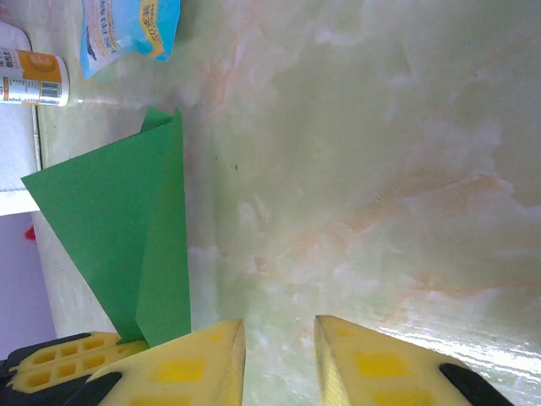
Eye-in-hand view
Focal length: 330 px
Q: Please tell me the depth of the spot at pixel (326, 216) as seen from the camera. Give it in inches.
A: The spot at pixel (326, 216) sits about 5.2 in away.
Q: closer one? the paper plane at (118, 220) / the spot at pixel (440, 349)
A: the spot at pixel (440, 349)
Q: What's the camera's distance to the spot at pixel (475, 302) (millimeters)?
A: 99 mm, roughly.
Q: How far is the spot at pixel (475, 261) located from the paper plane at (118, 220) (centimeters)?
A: Straight line: 15.6 cm.
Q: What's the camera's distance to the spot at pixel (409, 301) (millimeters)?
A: Its depth is about 114 mm.
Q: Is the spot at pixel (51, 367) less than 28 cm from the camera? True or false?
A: true
